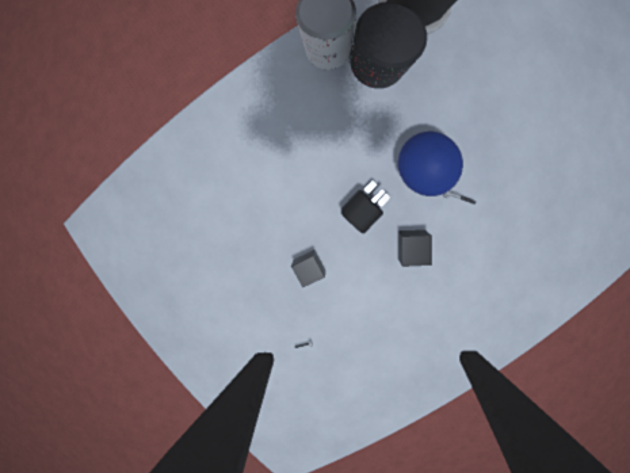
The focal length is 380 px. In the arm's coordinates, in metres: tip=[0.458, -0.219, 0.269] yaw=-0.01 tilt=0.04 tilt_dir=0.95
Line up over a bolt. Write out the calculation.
Bolt: at (458, 197)
Going straight down, the gripper lands at: (345, 216)
Error right in the picture ≈ 0.139 m
Error up in the picture ≈ 0.026 m
Picture right, in the arm's axes = (cos(yaw), sin(yaw)) = (cos(-0.01), sin(-0.01)) = (1.000, -0.010)
Picture up, in the arm's axes = (-sin(yaw), cos(yaw)) = (0.010, 1.000)
Move = error right × picture right + error up × picture up = 0.139 × (1.000, -0.010) + 0.026 × (0.010, 1.000) = (0.139, 0.025) m
New position = tip + move = (0.458, -0.219) + (0.139, 0.025) = (0.597, -0.194) m
Distance to move = √(0.139² + 0.025²) = 0.141 m
Lined up before the move (within 0.02 m)? 0.141 ≥ 0.02, so no
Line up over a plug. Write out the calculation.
Plug: at (363, 209)
Going straight down, the gripper lands at: (345, 216)
Error right in the picture ≈ 0.020 m
Error up in the picture ≈ 0.015 m
Picture right, in the arm's axes = (cos(yaw), sin(yaw)) = (cos(-0.01), sin(-0.01)) = (1.000, -0.010)
Picture up, in the arm's axes = (-sin(yaw), cos(yaw)) = (0.010, 1.000)
Move = error right × picture right + error up × picture up = 0.020 × (1.000, -0.010) + 0.015 × (0.010, 1.000) = (0.020, 0.015) m
New position = tip + move = (0.458, -0.219) + (0.020, 0.015) = (0.478, -0.204) m
Distance to move = √(0.020² + 0.015²) = 0.025 m
Lined up before the move (within 0.02 m)? 0.025 ≥ 0.02, so no
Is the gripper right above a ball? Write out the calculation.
Ball: at (430, 163)
Going straight down, the gripper lands at: (345, 216)
Error right in the picture ≈ 0.084 m
Error up in the picture ≈ 0.068 m
Picture right, in the arm's axes = (cos(yaw), sin(yaw)) = (cos(-0.01), sin(-0.01)) = (1.000, -0.010)
Picture up, in the arm's axes = (-sin(yaw), cos(yaw)) = (0.010, 1.000)
Move = error right × picture right + error up × picture up = 0.084 × (1.000, -0.010) + 0.068 × (0.010, 1.000) = (0.085, 0.067) m
New position = tip + move = (0.458, -0.219) + (0.085, 0.067) = (0.543, -0.152) m
Distance to move = √(0.085² + 0.067²) = 0.108 m
Lined up (within 0.02 m)? 0.108 ≥ 0.02, so no
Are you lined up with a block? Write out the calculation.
Block: at (308, 269)
Going straight down, the gripper lands at: (345, 216)
Error right in the picture ≈ -0.043 m
Error up in the picture ≈ -0.057 m
Picture right, in the arm's axes = (cos(yaw), sin(yaw)) = (cos(-0.01), sin(-0.01)) = (1.000, -0.010)
Picture up, in the arm's axes = (-sin(yaw), cos(yaw)) = (0.010, 1.000)
Move = error right × picture right + error up × picture up = -0.043 × (1.000, -0.010) + (-0.057) × (0.010, 1.000) = (-0.044, -0.057) m
New position = tip + move = (0.458, -0.219) + (-0.044, -0.057) = (0.414, -0.276) m
Distance to move = √((-0.044)² + (-0.057)²) = 0.072 m
Lined up (within 0.02 m)? 0.072 ≥ 0.02, so no
